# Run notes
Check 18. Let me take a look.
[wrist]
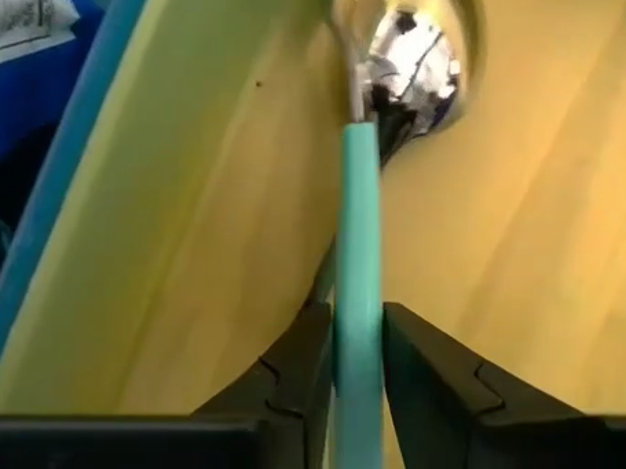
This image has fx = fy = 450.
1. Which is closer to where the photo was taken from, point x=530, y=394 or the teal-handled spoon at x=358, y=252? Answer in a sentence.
The nearer to the camera, of point x=530, y=394 and the teal-handled spoon at x=358, y=252, is point x=530, y=394.
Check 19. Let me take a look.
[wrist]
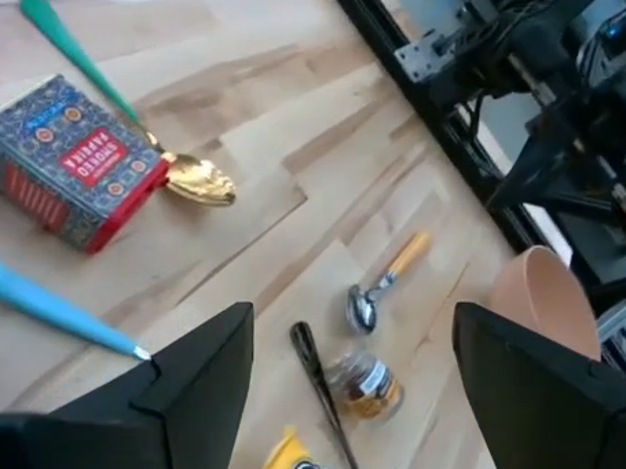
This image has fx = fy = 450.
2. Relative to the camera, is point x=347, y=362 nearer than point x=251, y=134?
yes
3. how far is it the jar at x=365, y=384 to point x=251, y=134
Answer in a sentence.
The real-world distance between the jar at x=365, y=384 and point x=251, y=134 is approximately 231 millimeters.
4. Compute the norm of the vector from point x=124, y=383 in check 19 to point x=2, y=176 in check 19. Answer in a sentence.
The segment joining point x=124, y=383 in check 19 and point x=2, y=176 in check 19 has a length of 227 millimeters.
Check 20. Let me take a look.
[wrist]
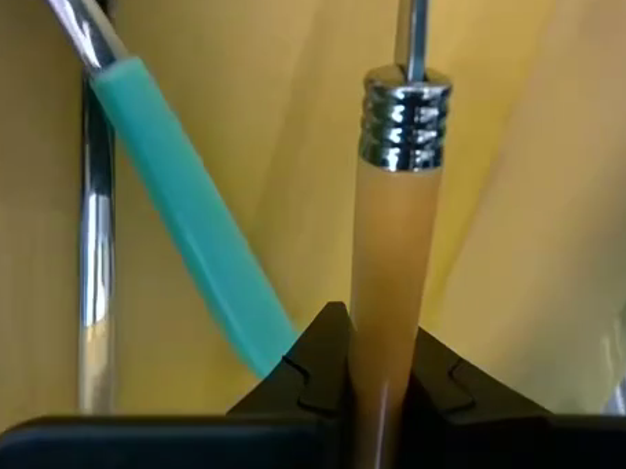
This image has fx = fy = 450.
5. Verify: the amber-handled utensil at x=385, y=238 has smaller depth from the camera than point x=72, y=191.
yes
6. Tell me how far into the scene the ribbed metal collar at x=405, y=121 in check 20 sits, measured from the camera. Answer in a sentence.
The z-distance from the camera to the ribbed metal collar at x=405, y=121 in check 20 is 54 millimeters.
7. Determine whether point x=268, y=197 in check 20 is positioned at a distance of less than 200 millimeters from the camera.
yes
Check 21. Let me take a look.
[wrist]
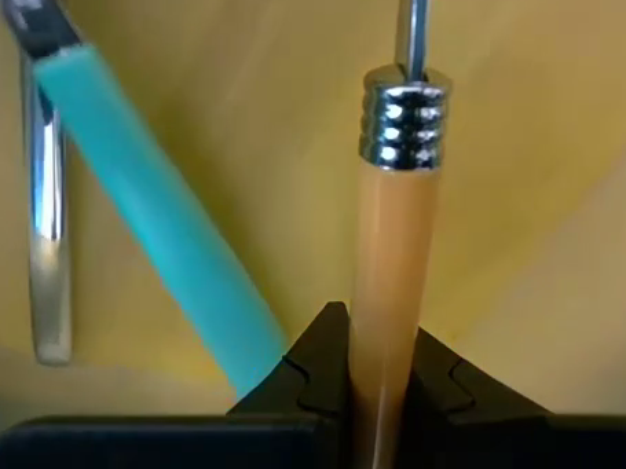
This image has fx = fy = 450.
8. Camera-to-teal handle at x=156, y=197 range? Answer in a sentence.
The depth of the teal handle at x=156, y=197 is 83 millimeters.
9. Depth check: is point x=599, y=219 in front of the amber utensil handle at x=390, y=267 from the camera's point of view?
no
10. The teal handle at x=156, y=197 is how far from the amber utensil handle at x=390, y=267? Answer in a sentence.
A string stretched from the amber utensil handle at x=390, y=267 to the teal handle at x=156, y=197 would measure 48 millimeters.
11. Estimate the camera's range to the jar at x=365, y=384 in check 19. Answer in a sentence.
The camera sees the jar at x=365, y=384 in check 19 at a depth of 317 millimeters.
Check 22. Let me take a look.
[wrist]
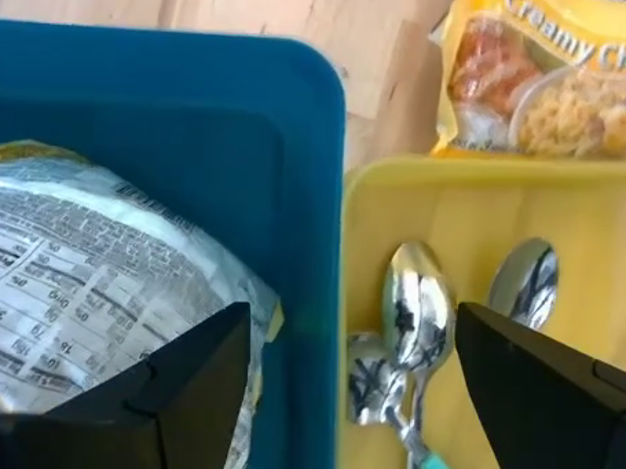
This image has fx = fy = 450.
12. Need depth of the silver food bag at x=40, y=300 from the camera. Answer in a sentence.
The distance from the camera to the silver food bag at x=40, y=300 is 105 millimeters.
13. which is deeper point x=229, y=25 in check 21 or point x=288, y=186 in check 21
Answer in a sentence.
Of point x=229, y=25 in check 21 and point x=288, y=186 in check 21, the one sitting further away is point x=288, y=186 in check 21.
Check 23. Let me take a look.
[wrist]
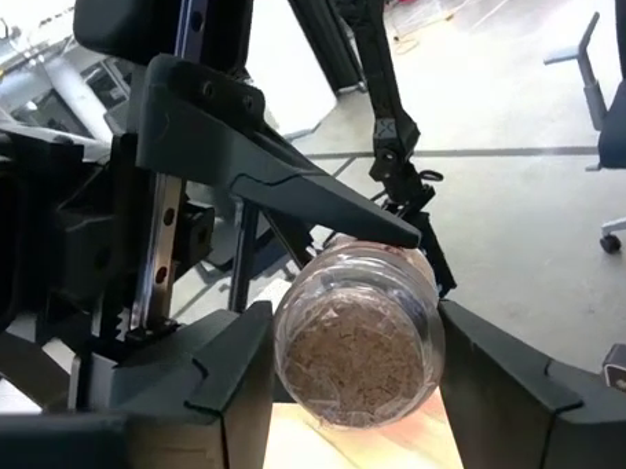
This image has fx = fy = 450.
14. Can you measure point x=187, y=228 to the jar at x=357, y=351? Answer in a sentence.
Point x=187, y=228 and the jar at x=357, y=351 are 93 millimeters apart.
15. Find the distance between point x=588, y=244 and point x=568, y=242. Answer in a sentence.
Measured in 3D, the distance from point x=588, y=244 to point x=568, y=242 is 69 millimeters.
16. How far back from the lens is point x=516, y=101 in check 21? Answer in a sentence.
The image puts point x=516, y=101 in check 21 at a depth of 91 millimeters.
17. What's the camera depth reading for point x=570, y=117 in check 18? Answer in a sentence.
From the lens, point x=570, y=117 in check 18 is about 137 millimeters away.
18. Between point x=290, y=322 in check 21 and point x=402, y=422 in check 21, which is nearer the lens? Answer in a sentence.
Of the two, point x=402, y=422 in check 21 and point x=290, y=322 in check 21, the one nearest the camera is point x=402, y=422 in check 21.
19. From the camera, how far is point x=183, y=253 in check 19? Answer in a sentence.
From the lens, point x=183, y=253 in check 19 is about 310 millimeters away.
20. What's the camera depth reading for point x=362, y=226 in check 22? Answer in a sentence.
The camera sees point x=362, y=226 in check 22 at a depth of 212 millimeters.
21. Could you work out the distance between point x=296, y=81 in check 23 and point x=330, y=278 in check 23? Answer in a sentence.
The segment joining point x=296, y=81 in check 23 and point x=330, y=278 in check 23 has a length of 4068 millimeters.
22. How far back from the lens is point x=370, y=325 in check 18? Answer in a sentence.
The depth at point x=370, y=325 in check 18 is 90 millimeters.
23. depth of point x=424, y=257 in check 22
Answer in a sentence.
Along the camera's viewing axis, point x=424, y=257 in check 22 is 216 millimeters out.
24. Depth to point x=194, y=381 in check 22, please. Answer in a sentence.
The depth of point x=194, y=381 in check 22 is 67 millimeters.
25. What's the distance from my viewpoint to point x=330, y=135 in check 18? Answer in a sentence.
Point x=330, y=135 in check 18 is at a depth of 120 millimeters.
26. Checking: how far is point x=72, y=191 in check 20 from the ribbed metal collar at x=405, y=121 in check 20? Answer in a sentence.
From point x=72, y=191 in check 20 to the ribbed metal collar at x=405, y=121 in check 20 it is 73 millimeters.
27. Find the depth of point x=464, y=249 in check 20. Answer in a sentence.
The depth at point x=464, y=249 in check 20 is 169 millimeters.
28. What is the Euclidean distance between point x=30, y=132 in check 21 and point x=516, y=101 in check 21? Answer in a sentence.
Going straight from point x=30, y=132 in check 21 to point x=516, y=101 in check 21 covers 98 millimeters.
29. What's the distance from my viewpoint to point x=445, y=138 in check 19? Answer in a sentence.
From the lens, point x=445, y=138 in check 19 is about 608 millimeters away.
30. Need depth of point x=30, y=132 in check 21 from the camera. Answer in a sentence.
The estimated depth of point x=30, y=132 in check 21 from the camera is 89 millimeters.
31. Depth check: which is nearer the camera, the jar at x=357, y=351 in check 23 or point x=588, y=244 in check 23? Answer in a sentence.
The nearer to the camera, of the jar at x=357, y=351 in check 23 and point x=588, y=244 in check 23, is the jar at x=357, y=351 in check 23.
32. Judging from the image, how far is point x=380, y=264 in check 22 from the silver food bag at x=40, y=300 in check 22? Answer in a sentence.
A straight line from point x=380, y=264 in check 22 to the silver food bag at x=40, y=300 in check 22 would be 148 millimeters long.
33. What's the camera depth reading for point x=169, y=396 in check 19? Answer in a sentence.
The depth at point x=169, y=396 in check 19 is 61 millimeters.
